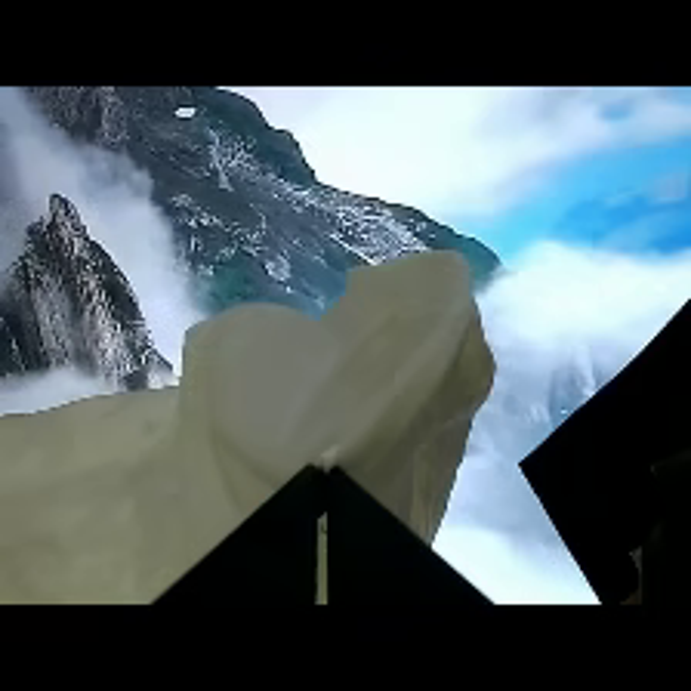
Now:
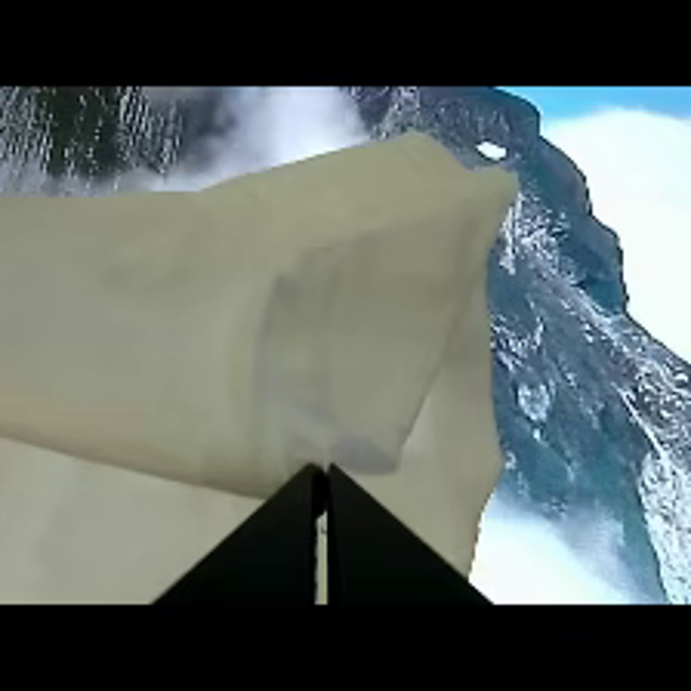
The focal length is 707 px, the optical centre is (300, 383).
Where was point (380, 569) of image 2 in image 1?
on the gripper
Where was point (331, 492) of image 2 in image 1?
on the gripper
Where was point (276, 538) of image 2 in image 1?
on the gripper
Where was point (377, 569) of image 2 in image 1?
on the gripper
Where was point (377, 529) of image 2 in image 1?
on the gripper
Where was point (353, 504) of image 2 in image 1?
on the gripper
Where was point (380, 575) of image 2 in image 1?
on the gripper
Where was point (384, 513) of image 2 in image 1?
on the gripper
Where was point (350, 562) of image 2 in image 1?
on the gripper
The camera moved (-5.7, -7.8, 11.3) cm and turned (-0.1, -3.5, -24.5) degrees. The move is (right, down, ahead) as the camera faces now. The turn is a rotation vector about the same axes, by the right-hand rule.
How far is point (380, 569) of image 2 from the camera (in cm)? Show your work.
In image 1: it moves with the camera, so can't triangulate
Depth ≈ 11.3 cm
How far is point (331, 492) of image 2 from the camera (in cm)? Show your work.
In image 1: it moves with the camera, so can't triangulate
Depth ≈ 14.8 cm
